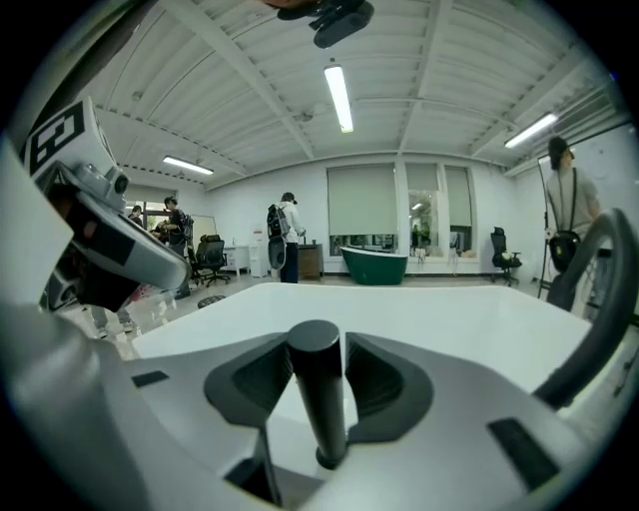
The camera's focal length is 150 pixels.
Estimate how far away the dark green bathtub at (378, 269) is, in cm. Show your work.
Actual span: about 106.6 cm
Endpoints: (346, 264), (404, 273)
Span in pixels = sqrt((404 - 346)^2 + (273 - 264)^2) = 59 px
Depth = focal length * actual span / span in pixels = 150 * 106.6 / 59 = 271.0 cm
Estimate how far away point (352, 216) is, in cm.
328.1
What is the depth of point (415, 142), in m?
2.402
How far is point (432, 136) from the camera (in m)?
2.090
